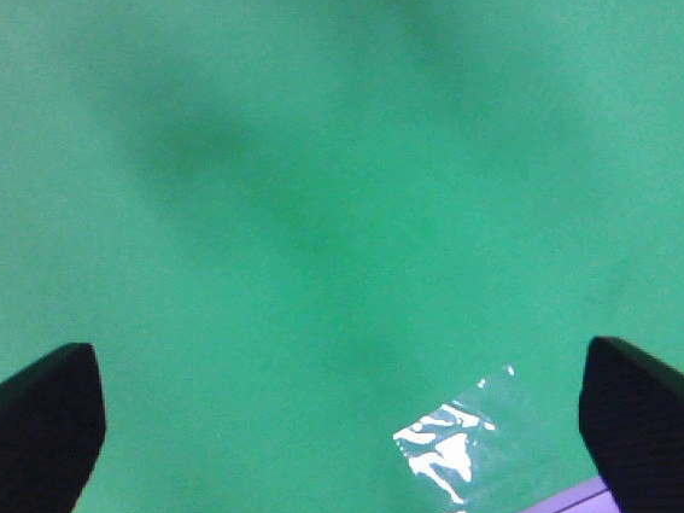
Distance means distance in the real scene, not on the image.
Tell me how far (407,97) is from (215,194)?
0.278ft

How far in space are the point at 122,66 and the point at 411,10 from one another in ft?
0.36

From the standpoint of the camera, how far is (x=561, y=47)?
224mm

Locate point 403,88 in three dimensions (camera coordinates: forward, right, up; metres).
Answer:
(0.227, 0.024, 0.065)

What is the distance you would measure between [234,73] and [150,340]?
0.12 m

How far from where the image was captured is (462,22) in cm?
22.1

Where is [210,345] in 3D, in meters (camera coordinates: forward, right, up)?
(0.255, -0.056, -0.038)

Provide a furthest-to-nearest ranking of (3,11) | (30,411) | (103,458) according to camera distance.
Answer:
1. (103,458)
2. (3,11)
3. (30,411)

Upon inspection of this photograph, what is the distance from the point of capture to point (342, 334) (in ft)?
0.84

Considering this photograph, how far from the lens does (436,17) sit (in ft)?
0.72

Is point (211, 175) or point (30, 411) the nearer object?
point (30, 411)

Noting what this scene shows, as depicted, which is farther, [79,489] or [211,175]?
[211,175]

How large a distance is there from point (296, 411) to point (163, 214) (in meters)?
0.10

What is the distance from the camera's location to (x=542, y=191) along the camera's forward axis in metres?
0.24

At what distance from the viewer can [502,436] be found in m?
0.27

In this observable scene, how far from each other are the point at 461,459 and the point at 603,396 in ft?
0.56

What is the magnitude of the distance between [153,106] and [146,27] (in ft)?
0.09

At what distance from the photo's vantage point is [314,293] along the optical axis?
0.25 m

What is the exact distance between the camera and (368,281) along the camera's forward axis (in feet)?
0.82

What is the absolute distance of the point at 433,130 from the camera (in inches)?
9.13

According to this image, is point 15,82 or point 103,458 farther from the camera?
point 103,458

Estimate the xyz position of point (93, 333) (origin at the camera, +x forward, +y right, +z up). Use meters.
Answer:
(0.252, -0.104, -0.032)

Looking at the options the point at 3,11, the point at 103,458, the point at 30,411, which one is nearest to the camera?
the point at 30,411
